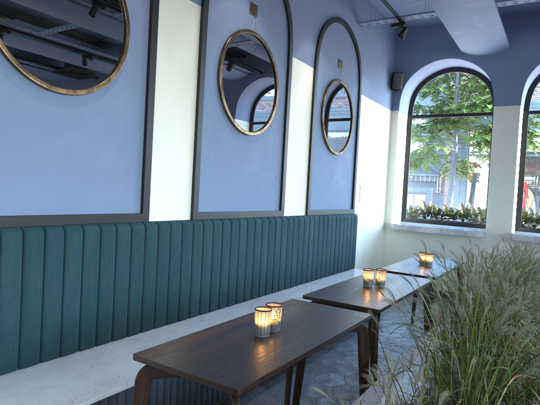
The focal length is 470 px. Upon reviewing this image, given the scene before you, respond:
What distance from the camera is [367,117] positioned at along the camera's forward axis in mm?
6225

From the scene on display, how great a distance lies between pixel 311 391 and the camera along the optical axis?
10.8 ft

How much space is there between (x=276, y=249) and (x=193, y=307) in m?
1.16

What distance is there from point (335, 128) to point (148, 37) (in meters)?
2.86

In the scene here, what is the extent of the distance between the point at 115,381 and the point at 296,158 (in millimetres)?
2923

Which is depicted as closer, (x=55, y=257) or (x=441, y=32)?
(x=55, y=257)

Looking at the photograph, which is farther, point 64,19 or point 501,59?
point 501,59

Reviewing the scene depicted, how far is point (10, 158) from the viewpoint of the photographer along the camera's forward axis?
2.27 meters

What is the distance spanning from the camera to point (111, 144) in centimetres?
276

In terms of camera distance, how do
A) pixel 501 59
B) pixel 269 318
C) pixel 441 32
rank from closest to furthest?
pixel 269 318, pixel 501 59, pixel 441 32

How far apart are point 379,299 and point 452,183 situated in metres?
4.72

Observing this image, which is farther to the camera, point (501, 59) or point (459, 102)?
point (459, 102)

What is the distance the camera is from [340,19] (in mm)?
5280

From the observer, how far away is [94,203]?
2685 mm

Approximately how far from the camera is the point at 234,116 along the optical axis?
12.3 feet

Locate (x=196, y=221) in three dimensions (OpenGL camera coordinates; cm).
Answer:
(-53, -13, -336)

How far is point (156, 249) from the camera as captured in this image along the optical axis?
9.90 feet

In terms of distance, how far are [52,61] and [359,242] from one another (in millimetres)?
4690

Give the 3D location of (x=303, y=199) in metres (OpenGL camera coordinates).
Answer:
(0.35, 0.04, -4.84)

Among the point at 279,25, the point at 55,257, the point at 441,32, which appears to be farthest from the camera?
the point at 441,32

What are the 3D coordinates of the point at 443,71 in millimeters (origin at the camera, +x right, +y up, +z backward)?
(2643, 1985, -7113)

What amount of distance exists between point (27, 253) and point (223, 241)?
5.14 ft

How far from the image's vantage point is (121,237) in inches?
109
